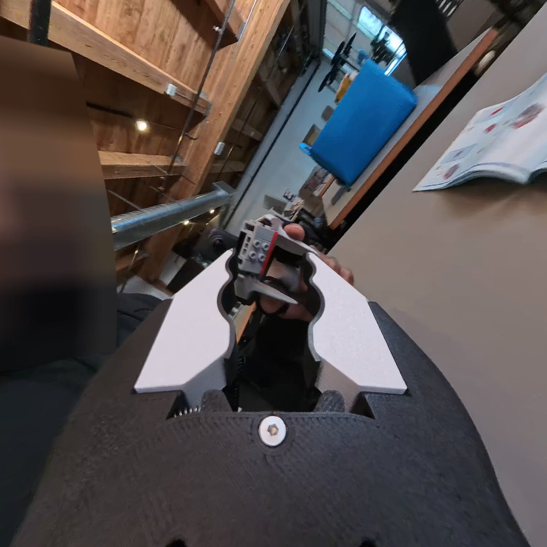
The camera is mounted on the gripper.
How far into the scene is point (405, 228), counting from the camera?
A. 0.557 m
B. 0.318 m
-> B
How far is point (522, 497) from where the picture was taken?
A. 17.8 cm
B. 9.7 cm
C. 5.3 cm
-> B
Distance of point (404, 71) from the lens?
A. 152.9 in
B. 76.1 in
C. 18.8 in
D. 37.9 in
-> A
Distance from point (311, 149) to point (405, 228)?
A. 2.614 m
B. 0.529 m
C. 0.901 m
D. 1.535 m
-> C
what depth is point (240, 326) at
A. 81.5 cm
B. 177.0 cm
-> B
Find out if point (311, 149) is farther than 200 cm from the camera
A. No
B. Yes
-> A
